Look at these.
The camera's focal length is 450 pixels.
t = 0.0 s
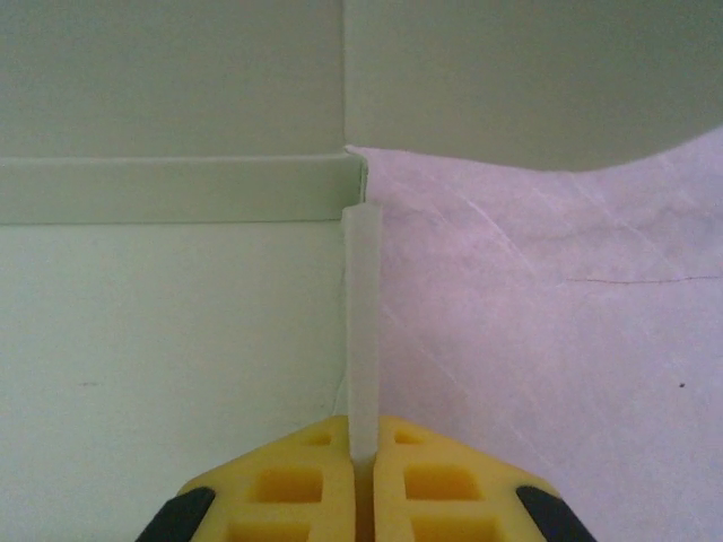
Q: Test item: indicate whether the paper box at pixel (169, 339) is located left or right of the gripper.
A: Left
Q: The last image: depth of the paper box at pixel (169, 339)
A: 121 mm
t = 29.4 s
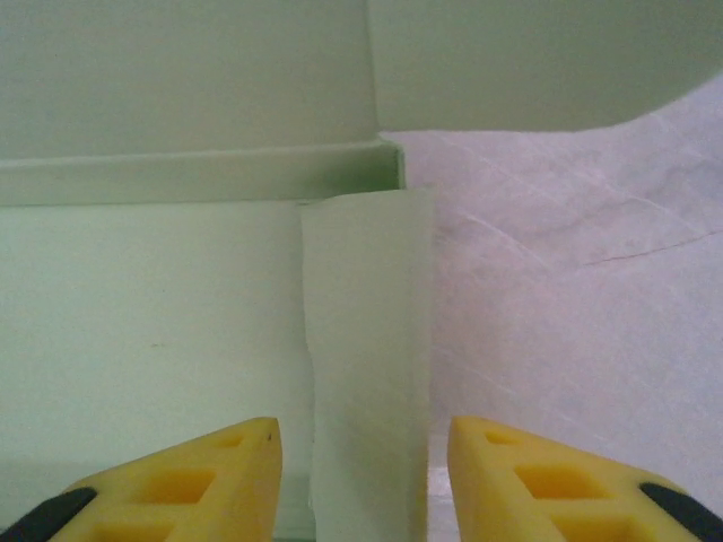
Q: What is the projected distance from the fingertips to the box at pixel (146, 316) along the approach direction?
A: 39 mm
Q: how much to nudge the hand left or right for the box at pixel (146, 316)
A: Left by 62 mm
